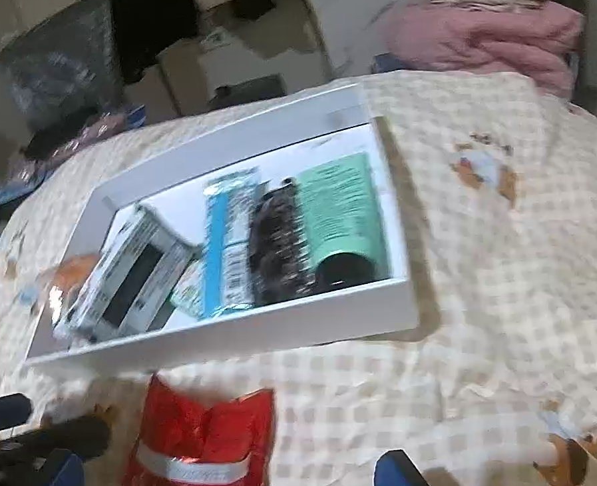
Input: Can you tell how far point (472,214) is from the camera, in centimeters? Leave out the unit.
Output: 28.8
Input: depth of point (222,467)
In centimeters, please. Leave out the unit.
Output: 16.4
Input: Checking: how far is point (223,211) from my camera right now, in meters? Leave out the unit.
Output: 0.287
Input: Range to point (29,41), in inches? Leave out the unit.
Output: 43.7
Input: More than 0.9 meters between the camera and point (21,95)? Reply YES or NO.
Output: YES
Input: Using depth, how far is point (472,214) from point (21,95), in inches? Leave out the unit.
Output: 58.9
